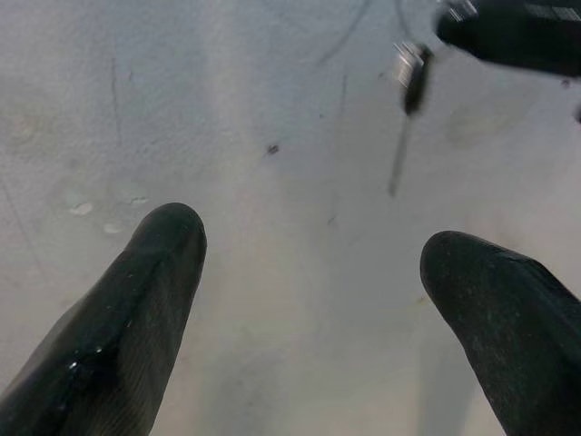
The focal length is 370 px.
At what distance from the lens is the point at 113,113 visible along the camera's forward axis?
24.1 centimetres

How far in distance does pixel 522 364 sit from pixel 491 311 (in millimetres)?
12

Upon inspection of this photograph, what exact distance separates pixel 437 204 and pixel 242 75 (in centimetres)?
19.6

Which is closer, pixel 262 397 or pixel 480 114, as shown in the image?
pixel 480 114

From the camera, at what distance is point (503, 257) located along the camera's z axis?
0.08m

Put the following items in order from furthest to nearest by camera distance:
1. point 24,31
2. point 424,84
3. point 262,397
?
point 262,397
point 424,84
point 24,31

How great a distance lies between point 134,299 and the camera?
63mm

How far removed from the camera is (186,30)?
225 mm

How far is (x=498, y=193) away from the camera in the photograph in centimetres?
33.0

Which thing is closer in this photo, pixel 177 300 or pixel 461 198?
pixel 177 300

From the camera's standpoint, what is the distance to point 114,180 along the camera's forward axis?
263mm

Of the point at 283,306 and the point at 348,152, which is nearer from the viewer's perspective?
the point at 348,152

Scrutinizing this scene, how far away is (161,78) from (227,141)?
58mm

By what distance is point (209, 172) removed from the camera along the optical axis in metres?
0.27

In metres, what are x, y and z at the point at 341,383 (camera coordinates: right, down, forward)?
(0.056, 0.192, 0.423)

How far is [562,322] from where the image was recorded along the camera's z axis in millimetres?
61

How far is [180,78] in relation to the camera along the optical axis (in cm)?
23.8

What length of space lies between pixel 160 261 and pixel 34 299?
0.979 feet

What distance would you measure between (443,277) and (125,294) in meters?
0.07

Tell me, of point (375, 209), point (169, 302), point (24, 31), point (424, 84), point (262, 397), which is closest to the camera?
point (169, 302)

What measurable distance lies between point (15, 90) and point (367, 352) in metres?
0.38

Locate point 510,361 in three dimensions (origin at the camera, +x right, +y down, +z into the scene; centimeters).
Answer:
(4.2, 2.8, 7.0)

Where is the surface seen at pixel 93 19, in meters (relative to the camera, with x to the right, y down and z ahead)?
(-0.116, -0.115, 0.215)
